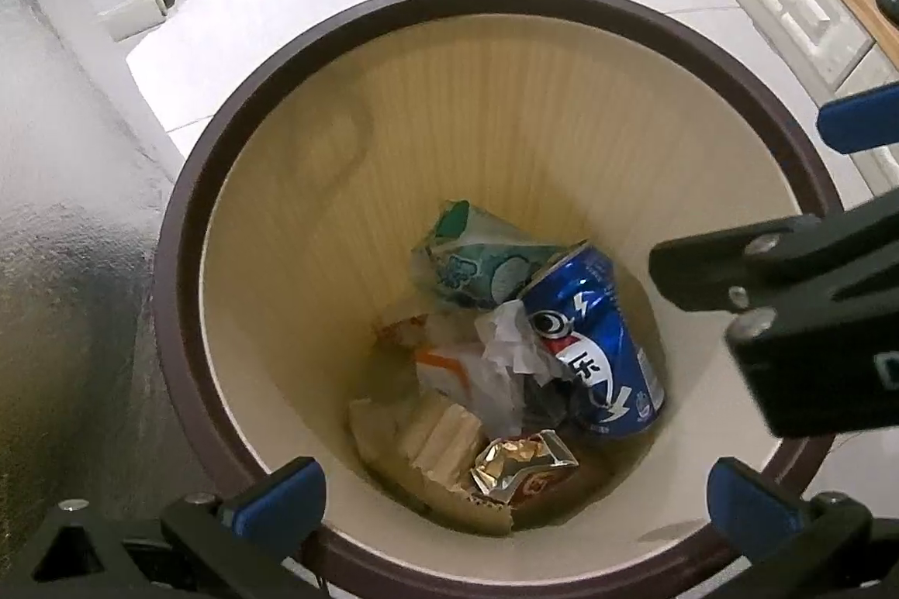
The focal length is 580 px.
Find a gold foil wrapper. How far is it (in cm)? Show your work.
Pixel: (510, 471)
Edges: (478, 489), (561, 440)
Span in the image = √((561 − 478)² + (489 − 440)²) = 96 px
Physical span ≈ 5.5 cm
Distance = focal length × physical span / span in the image = 580 × 5.5 / 96 = 33.2 cm
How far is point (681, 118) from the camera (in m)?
0.248
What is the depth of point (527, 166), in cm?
32.4
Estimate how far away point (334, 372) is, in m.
0.343
